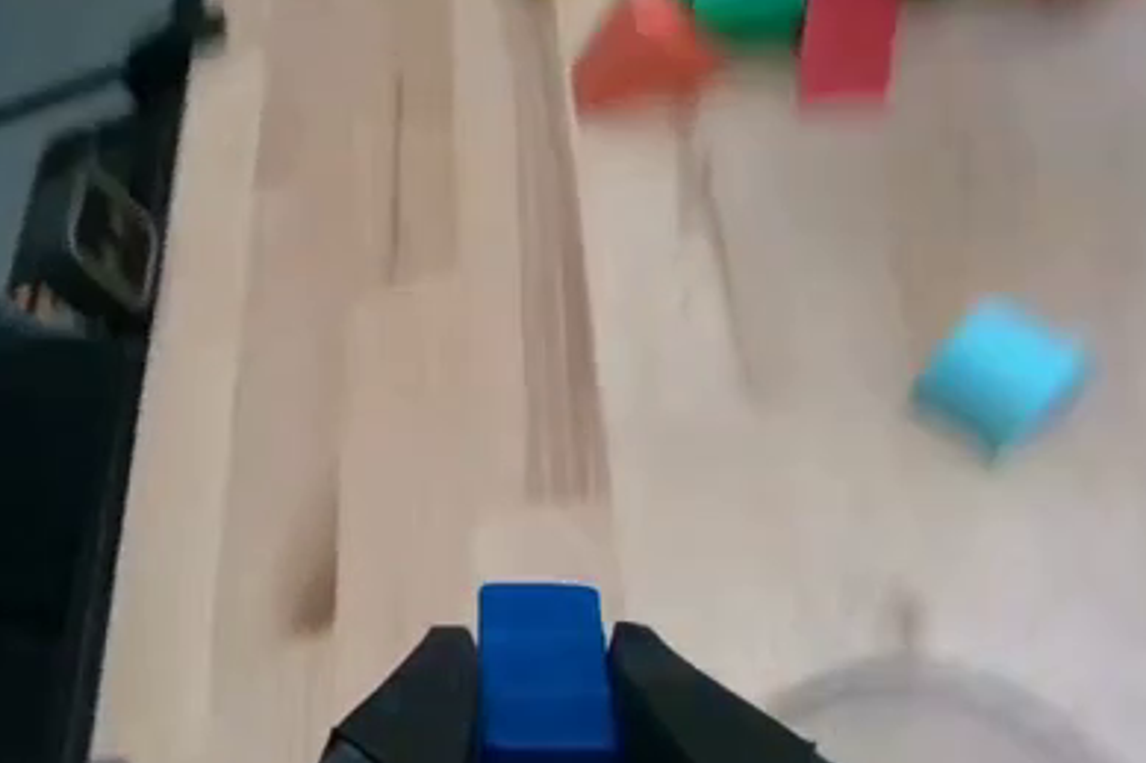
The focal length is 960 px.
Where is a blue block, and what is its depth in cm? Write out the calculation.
Position in the image: (1006, 372)
Edges: (947, 340), (1055, 412)
Size in the image = √((1055 - 947)² + (412 - 340)²) = 130 px
Real size ≈ 3.3 cm
Distance = focal length · real size / size in the image = 960 · 3.3 / 130 = 24.4 cm
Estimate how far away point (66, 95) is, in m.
2.127
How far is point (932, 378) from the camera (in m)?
0.264
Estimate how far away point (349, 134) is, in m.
0.413
